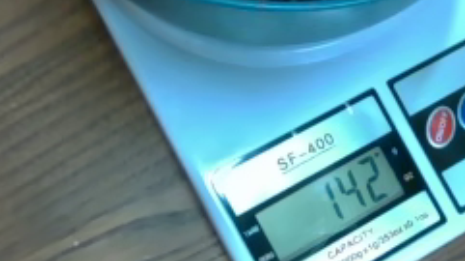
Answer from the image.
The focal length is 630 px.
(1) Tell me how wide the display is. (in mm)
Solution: 21 millimeters.
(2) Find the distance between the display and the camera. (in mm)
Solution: 225 millimeters.
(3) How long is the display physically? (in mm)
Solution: 51 millimeters.
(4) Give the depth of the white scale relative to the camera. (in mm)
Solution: 228 millimeters.
